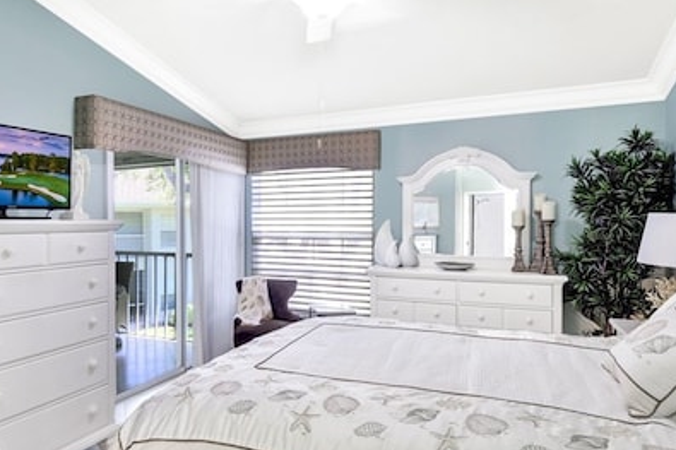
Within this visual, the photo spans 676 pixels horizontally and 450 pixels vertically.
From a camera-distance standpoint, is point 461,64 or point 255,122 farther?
point 255,122

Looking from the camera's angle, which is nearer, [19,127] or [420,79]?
[19,127]

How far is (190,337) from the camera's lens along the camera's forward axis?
4420 mm

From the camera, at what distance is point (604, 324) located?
12.7 feet

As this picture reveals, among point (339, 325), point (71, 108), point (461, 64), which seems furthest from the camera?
point (461, 64)

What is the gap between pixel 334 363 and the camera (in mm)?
1892

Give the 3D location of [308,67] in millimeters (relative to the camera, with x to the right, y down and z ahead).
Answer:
(-251, -1260, 3935)

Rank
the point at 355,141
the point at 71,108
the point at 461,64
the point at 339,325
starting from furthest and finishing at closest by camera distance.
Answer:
the point at 355,141, the point at 461,64, the point at 71,108, the point at 339,325

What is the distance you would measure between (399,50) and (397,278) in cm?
181

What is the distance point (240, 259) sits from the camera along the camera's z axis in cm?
506

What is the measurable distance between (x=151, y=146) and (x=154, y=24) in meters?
0.90

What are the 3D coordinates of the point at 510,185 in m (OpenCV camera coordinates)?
(1.43, -0.33, 4.39)

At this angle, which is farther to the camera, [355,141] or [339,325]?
[355,141]

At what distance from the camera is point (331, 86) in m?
4.22

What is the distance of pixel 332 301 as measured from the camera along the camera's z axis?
498cm

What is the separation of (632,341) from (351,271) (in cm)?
329

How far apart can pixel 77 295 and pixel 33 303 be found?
0.93ft

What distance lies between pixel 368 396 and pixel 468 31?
2722 millimetres

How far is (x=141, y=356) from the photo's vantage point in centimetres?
427

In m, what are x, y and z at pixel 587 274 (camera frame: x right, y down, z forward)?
(1.78, 0.36, 3.84)

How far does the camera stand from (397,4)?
10.2ft

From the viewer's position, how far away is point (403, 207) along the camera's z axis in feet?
15.4

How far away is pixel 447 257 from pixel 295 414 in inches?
129
